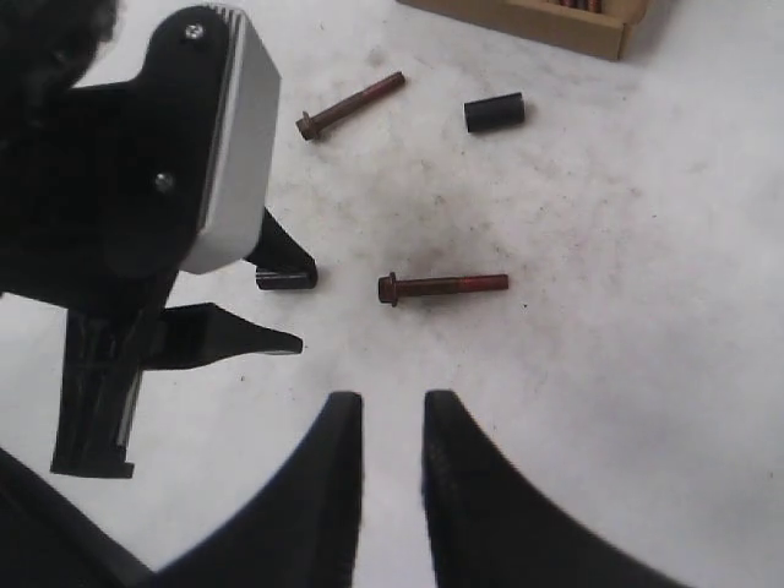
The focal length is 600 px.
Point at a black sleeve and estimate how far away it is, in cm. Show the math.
Pixel: (493, 113)
Endpoints: (464, 119), (524, 107)
Size in the image = √((524 − 464)² + (119 − 107)²) = 61 px
True size ≈ 3.4 cm
Distance = focal length × true size ÷ size in the image = 600 × 3.4 ÷ 61 = 33.4 cm
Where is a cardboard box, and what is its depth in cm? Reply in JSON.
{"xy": [539, 18], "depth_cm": 33.6}
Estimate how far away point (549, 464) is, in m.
0.315
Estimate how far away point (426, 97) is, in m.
0.374
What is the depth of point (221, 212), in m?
0.146
